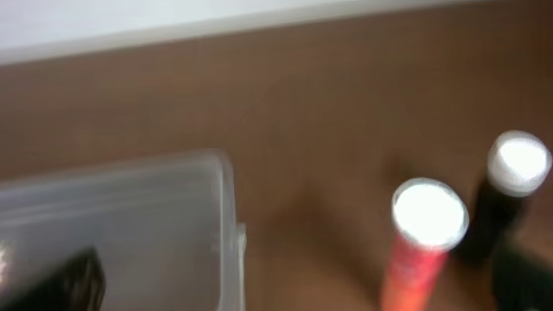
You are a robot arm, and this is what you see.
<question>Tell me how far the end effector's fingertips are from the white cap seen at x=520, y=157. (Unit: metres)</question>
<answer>I estimate 0.201 m.</answer>
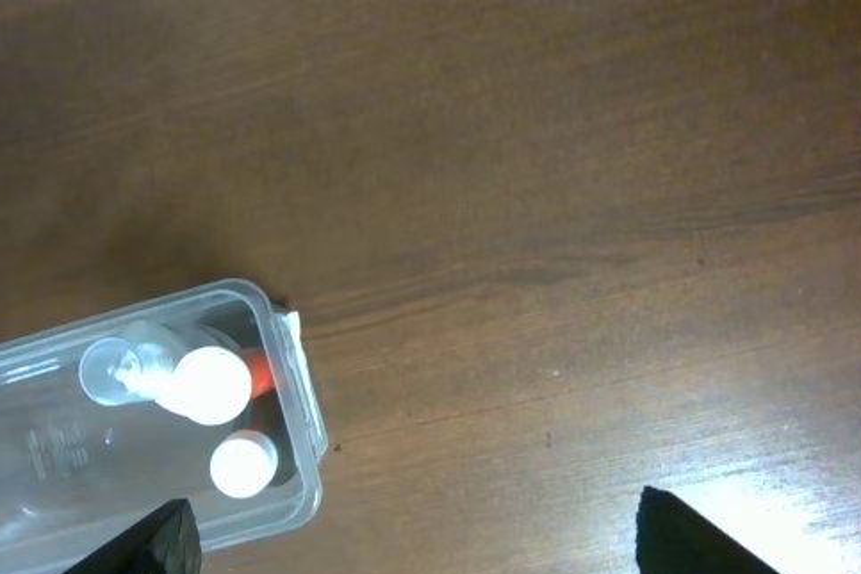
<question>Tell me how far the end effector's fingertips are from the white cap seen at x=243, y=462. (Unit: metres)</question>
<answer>I estimate 0.203 m.</answer>
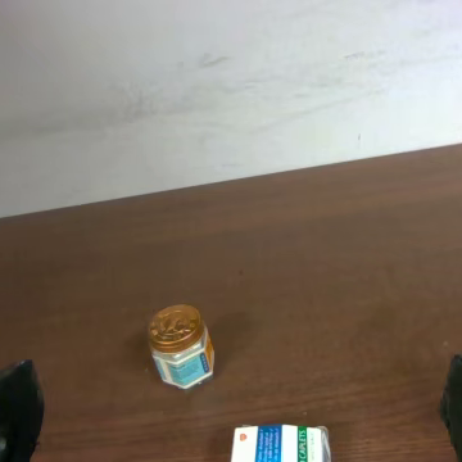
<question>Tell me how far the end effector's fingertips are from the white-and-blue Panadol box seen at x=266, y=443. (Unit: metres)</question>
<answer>I estimate 0.157 m.</answer>
